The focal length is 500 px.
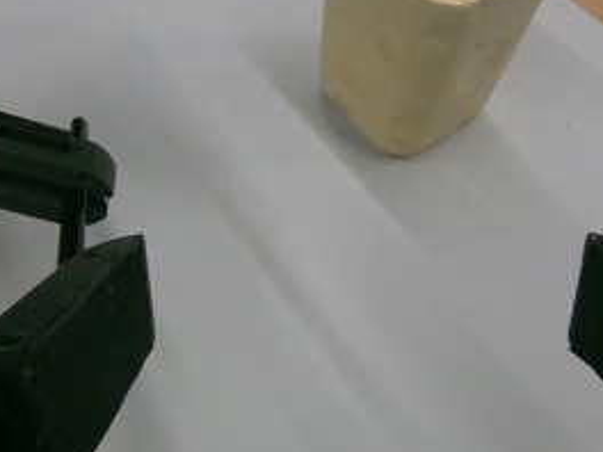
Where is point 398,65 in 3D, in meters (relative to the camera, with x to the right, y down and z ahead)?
(0.044, -0.072, 0.220)

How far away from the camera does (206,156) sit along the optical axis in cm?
28.3

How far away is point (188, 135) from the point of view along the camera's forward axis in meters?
0.289

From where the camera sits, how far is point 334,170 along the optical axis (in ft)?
0.920

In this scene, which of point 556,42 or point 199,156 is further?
point 556,42

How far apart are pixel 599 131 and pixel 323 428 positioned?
242 millimetres

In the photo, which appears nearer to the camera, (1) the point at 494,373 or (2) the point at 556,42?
(1) the point at 494,373

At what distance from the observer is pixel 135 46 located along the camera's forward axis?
320 millimetres

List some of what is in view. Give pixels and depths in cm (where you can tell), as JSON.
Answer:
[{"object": "rod", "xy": [71, 236]}, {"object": "cream square cup", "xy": [430, 30], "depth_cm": 19.7}]

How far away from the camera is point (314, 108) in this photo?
0.986 feet

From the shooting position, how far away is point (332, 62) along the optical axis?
0.884 ft

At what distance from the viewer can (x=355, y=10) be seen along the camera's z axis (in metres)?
0.224

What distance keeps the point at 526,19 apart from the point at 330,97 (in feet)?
0.390

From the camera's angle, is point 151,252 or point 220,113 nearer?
point 151,252

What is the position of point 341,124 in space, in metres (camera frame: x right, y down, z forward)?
(0.024, -0.061, 0.296)

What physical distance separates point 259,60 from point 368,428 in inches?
8.90

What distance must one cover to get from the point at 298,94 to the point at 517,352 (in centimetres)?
19.0

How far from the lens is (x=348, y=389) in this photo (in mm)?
226
